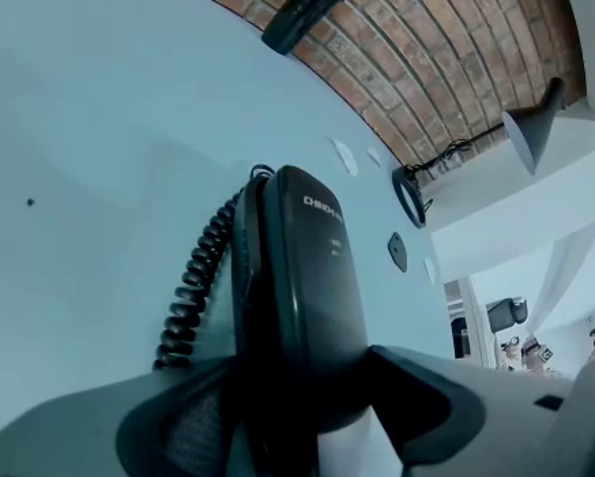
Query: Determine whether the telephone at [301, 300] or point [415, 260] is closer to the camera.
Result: telephone at [301, 300]
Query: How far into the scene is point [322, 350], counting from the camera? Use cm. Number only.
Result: 9.0
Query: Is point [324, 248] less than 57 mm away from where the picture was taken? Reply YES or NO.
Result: NO
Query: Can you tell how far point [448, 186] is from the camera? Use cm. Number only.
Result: 57.1
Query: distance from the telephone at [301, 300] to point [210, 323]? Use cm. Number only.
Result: 5.0
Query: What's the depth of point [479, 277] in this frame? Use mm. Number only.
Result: 1162
